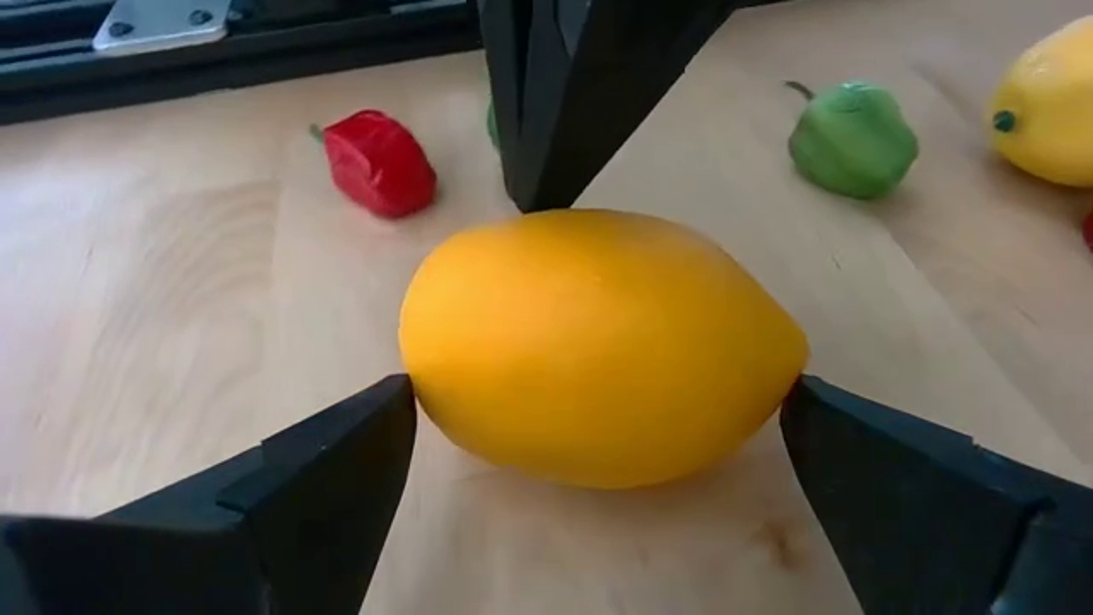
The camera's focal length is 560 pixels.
Q: the orange-yellow lemon, width
(in cm)
A: About 4.8 centimetres
Q: What does the orange-yellow lemon measure lengthwise (cm)?
A: About 7.0 centimetres
Q: I need to know which is nearer the camera, the green pepper at (853, 137) or the orange-yellow lemon.
A: The orange-yellow lemon
Q: Camera-to-red pepper at (379, 163) range (cm)?
A: About 16.3 centimetres
